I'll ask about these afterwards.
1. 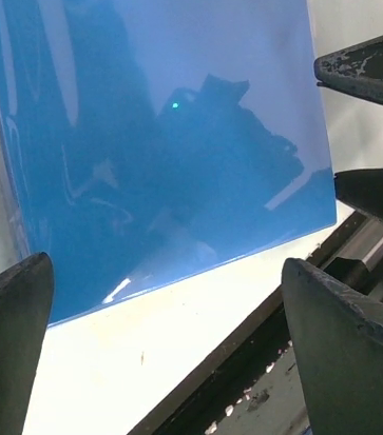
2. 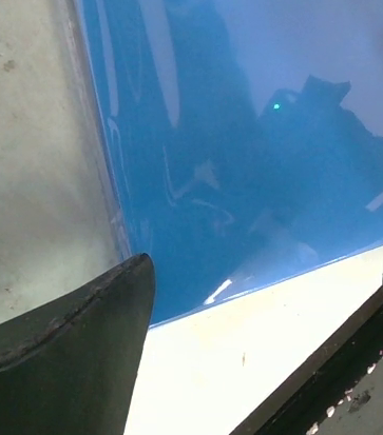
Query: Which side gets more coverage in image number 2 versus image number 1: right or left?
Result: Left
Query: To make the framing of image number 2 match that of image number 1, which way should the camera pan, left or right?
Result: Right
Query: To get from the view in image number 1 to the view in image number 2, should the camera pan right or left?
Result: Left
